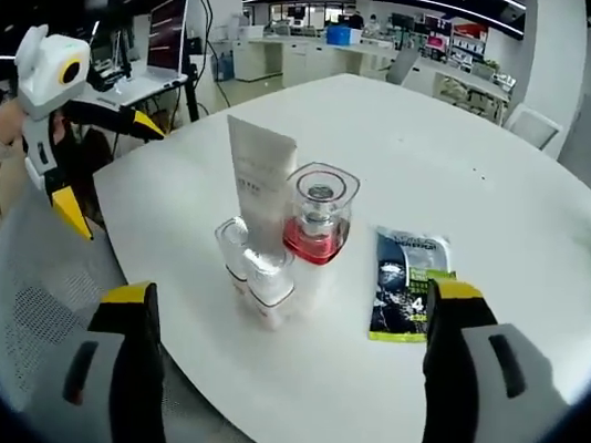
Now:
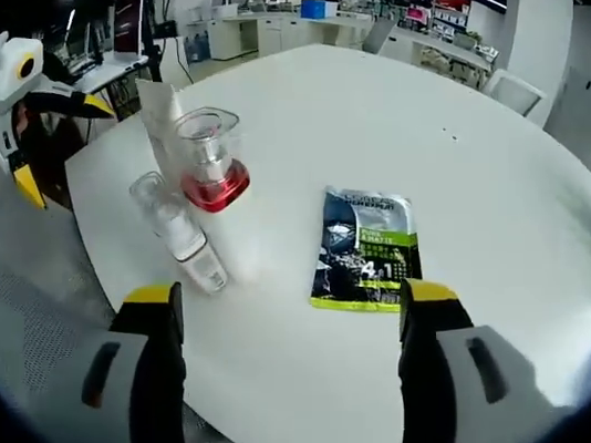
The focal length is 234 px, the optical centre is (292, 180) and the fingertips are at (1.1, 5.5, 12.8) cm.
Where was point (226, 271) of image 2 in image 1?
[296, 310]
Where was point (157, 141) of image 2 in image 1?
[249, 185]
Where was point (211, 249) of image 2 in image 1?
[295, 294]
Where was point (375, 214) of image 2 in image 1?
[421, 254]
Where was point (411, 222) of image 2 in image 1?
[450, 261]
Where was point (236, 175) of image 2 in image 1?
[340, 231]
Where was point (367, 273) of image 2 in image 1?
[416, 308]
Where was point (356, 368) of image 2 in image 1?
[406, 391]
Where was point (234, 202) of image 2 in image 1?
[336, 255]
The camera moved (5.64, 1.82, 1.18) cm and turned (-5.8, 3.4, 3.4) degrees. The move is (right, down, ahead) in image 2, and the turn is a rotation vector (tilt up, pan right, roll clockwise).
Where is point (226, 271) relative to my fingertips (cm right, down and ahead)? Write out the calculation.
Same point in image 1: (296, 310)
Lens distortion: too large to triangulate
Depth ≈ 19.6 cm
Right of the camera ≈ -6.0 cm
Down from the camera ≈ 8.4 cm
From the fingertips = (right, down, depth) - fingertips = (-6.0, 8.4, 19.6) - (1.1, 5.5, 12.8) = (-7.1, 2.9, 6.8) cm
Is that point where the fingertips would close? no
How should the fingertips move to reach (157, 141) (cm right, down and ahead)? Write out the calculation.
Same point in image 1: (249, 185)
Lens distortion: too large to triangulate
Depth ≈ 14.4 cm
Right of the camera ≈ -9.5 cm
Down from the camera ≈ -2.8 cm
From the fingertips = (right, down, depth) - fingertips = (-9.5, -2.8, 14.4) - (1.1, 5.5, 12.8) = (-10.6, -8.3, 1.6) cm
Is that point where the fingertips would close? no
